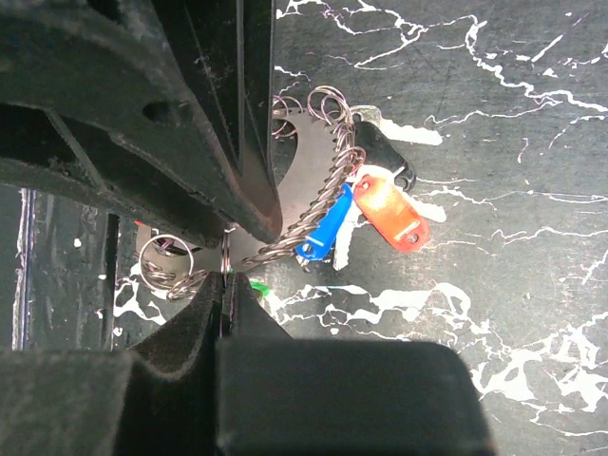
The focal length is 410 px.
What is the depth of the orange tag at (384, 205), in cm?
22.6
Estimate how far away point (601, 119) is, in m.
0.204
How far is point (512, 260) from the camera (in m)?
0.215
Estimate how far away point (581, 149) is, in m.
0.206
